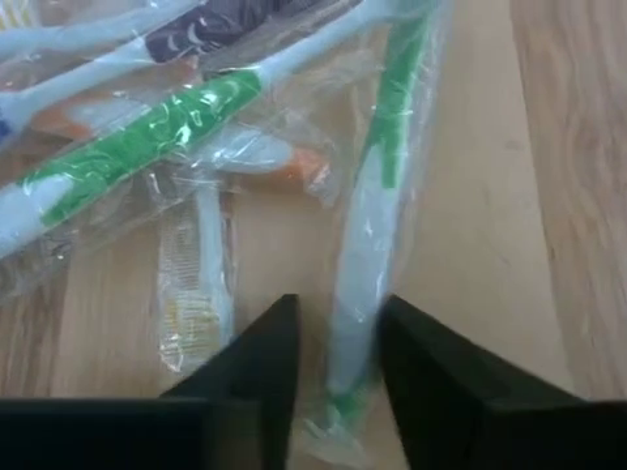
Give the 3D distance separating the toothbrush wrappers at x=148, y=145 and pixel x=450, y=21. Report lengths in centimetres. Digits only.
9.5
Give the 3D distance separating pixel x=8, y=374 and pixel x=357, y=98. Report lengths in centimetres. Digits only.
11.2
Give the 3D distance separating pixel x=297, y=80 and pixel x=29, y=159. Report lengths in centimetres. Digits only.
7.4
Give the 3D distance separating pixel x=601, y=287 and pixel x=350, y=310. Report lengths in centimetres. Digits only.
6.8
What depth does the camera see pixel x=601, y=287 at (centimetres)? Digits only.
11.2
what is distance of the toothbrush wrappers at x=148, y=145 to the camera
Report lengths in centimetres. Digits only.
9.8
Along the viewing direction, how far away is pixel x=29, y=159 (centimetres)? Digits only.
10.8
Is pixel x=8, y=374 less than 20 cm out from the lens?
Yes.
